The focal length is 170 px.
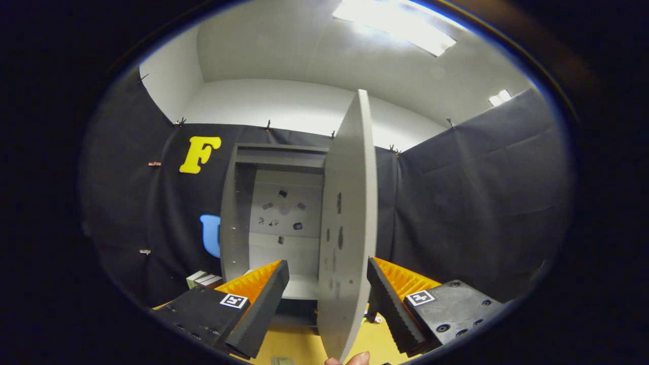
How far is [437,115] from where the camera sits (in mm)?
1808

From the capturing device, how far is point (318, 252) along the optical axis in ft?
2.405

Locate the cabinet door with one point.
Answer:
(349, 223)

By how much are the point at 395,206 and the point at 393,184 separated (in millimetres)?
213

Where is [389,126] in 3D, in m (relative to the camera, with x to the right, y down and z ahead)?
(0.637, -0.743, 1.540)

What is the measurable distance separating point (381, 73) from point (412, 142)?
1028 millimetres

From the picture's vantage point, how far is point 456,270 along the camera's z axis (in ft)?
1.952

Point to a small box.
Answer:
[204,279]

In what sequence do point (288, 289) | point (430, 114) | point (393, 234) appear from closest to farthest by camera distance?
point (288, 289) → point (393, 234) → point (430, 114)

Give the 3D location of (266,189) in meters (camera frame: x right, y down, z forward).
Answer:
(-0.301, 0.004, 0.774)

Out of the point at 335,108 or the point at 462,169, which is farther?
the point at 335,108

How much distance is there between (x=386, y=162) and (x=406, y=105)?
4.119 feet

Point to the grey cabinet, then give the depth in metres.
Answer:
[276, 213], 0.753 metres

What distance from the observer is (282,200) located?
775 mm

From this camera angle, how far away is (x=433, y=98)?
1531mm

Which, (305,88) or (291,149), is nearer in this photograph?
(291,149)

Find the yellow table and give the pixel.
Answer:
(299, 347)

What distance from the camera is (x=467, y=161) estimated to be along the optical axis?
650mm

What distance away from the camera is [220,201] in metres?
0.848

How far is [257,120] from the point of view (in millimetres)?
1228

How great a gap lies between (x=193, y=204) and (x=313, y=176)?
31.25 inches
